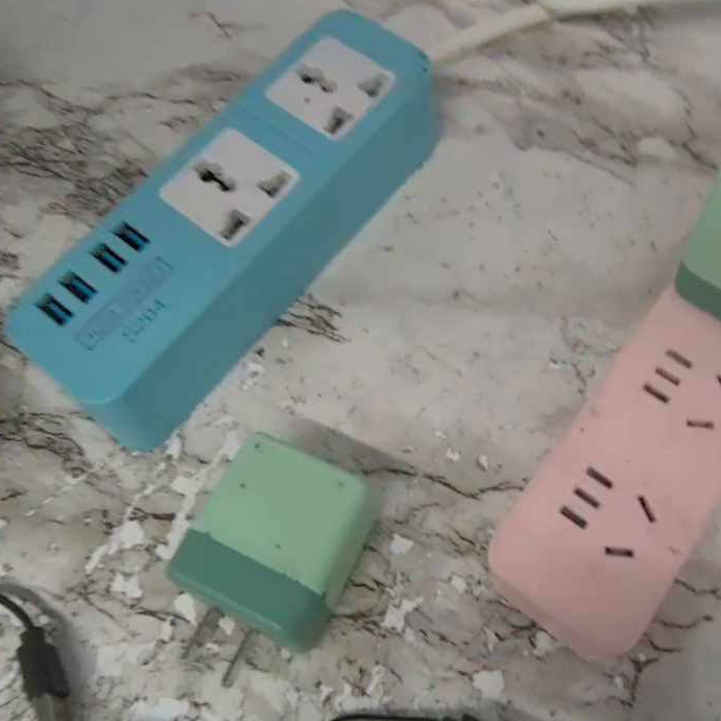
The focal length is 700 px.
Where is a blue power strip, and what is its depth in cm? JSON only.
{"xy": [157, 303], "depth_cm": 20.8}
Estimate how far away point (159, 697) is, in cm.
19.7
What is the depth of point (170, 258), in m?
0.21
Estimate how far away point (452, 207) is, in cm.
25.5
